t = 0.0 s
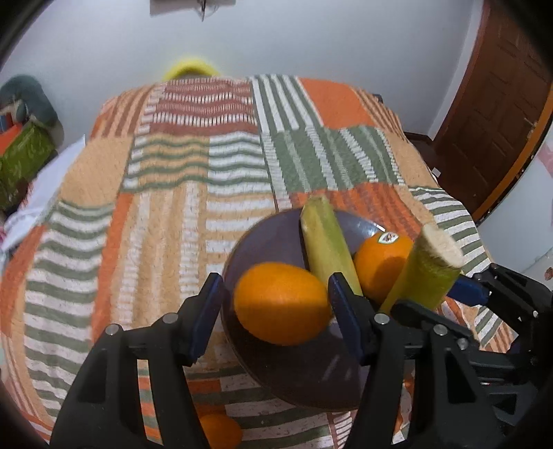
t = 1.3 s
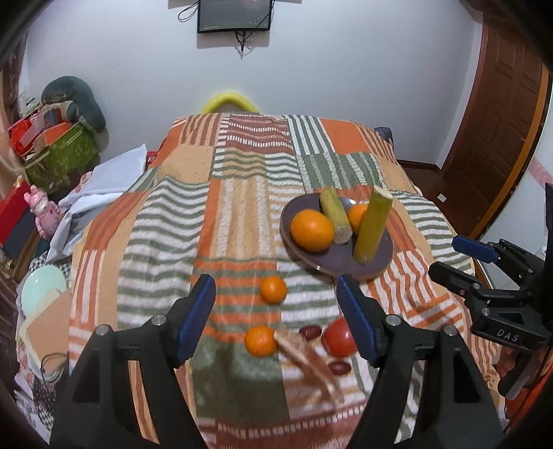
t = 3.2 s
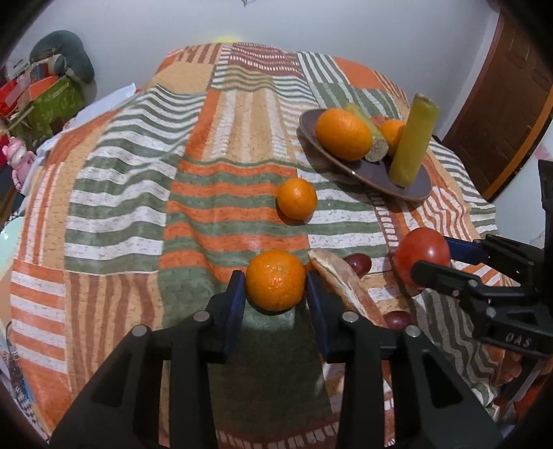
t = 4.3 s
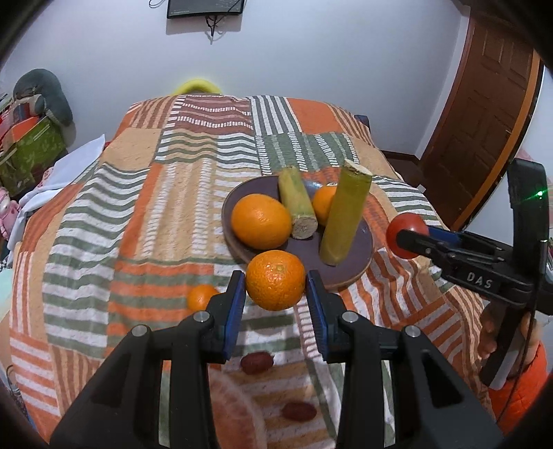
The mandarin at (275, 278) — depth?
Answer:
roughly 11.0 cm
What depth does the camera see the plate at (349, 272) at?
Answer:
roughly 21.9 cm
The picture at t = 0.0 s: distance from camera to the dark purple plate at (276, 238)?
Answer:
roughly 19.2 cm
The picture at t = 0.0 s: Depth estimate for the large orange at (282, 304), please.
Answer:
roughly 10.2 cm
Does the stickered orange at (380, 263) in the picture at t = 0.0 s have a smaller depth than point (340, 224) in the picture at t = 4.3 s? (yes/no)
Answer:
yes
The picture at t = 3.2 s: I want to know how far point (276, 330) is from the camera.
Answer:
roughly 12.4 cm
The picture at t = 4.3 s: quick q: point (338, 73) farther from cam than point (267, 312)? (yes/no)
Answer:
yes
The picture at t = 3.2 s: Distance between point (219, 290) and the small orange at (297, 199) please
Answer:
roughly 8.7 cm
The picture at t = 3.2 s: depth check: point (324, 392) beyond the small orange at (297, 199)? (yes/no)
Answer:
no
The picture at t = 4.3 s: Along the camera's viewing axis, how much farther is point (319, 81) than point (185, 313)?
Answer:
roughly 97.7 cm
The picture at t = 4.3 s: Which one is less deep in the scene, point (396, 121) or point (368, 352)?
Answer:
point (368, 352)
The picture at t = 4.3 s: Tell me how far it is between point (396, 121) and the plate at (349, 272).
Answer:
roughly 187.4 cm
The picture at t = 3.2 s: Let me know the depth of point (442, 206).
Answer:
roughly 23.2 cm
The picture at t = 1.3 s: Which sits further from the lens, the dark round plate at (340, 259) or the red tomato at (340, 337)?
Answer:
the dark round plate
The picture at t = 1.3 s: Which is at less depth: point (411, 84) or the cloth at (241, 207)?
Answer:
the cloth at (241, 207)
